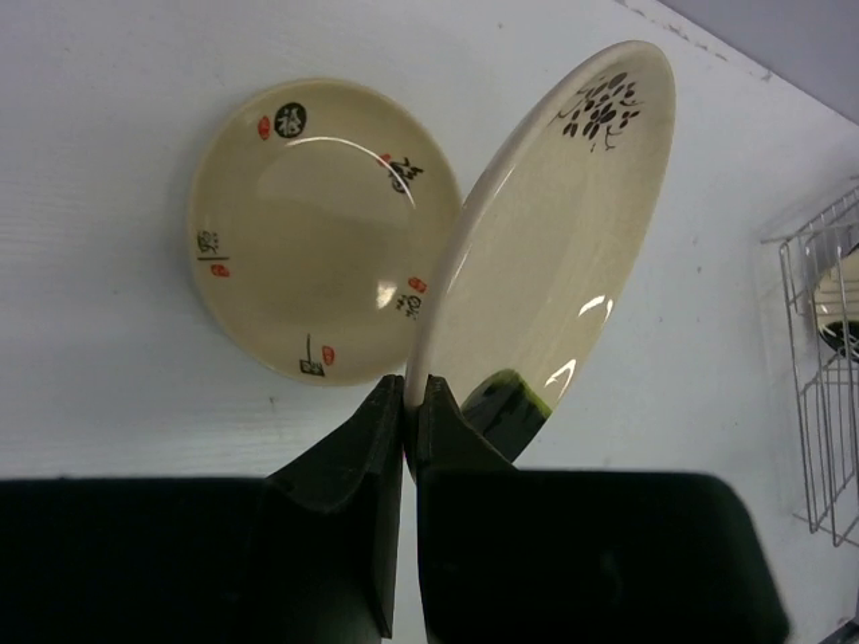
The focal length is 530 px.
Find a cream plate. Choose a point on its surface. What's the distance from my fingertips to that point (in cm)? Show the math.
Where the fingertips would meet: pixel (412, 387), depth ≈ 14.9 cm
Cream plate: pixel (326, 201), depth ≈ 26.8 cm
Forward = object depth - fingertip depth = 26.8 - 14.9 = 11.9 cm
Right of the fingertips ≈ -4.9 cm
Down from the fingertips ≈ -8.1 cm
Total distance = √(forward² + right² + down²) = √(11.9² + (-4.9)² + (-8.1)²) = 15.2 cm
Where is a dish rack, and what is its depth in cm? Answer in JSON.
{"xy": [812, 254], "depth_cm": 59.3}
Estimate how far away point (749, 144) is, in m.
0.502
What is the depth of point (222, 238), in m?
0.238
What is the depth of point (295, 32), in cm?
25.8
